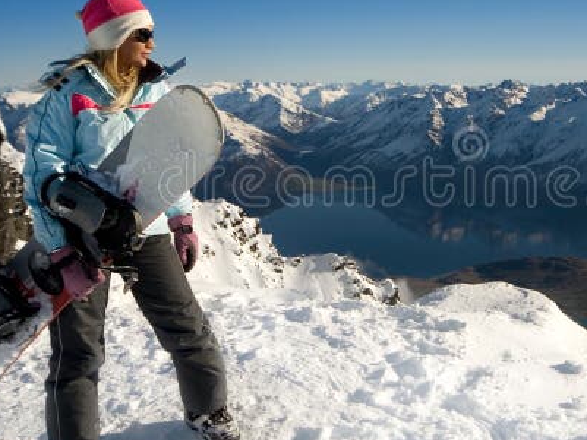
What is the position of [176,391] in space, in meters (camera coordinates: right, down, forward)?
(-1.03, 1.55, 5.43)

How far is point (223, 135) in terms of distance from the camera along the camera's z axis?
4.00 metres

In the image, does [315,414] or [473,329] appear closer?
[315,414]

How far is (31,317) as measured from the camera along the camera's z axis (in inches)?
159

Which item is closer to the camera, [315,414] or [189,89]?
[189,89]

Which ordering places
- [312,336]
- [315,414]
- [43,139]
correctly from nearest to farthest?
[43,139] < [315,414] < [312,336]

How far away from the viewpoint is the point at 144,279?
4181 mm

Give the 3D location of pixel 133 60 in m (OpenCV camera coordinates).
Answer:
(-1.12, -1.16, 4.06)

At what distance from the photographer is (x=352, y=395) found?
17.0 feet

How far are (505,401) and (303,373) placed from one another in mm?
1954

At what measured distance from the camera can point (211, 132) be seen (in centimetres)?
413

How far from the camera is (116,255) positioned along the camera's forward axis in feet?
12.4

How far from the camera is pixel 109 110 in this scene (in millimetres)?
3848

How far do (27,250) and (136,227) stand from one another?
2.84ft

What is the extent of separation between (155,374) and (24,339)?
1.84 metres

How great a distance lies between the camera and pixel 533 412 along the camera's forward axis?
4761mm

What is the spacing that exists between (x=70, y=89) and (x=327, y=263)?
154 ft

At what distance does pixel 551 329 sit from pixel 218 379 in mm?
5091

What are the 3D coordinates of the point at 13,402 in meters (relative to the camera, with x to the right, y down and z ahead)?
(-2.38, 1.56, 5.39)

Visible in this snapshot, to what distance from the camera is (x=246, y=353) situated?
6169 millimetres

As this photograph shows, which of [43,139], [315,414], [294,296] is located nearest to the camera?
[43,139]

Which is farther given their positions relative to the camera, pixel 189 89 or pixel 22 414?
pixel 22 414

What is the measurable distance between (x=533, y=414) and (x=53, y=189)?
13.8 feet
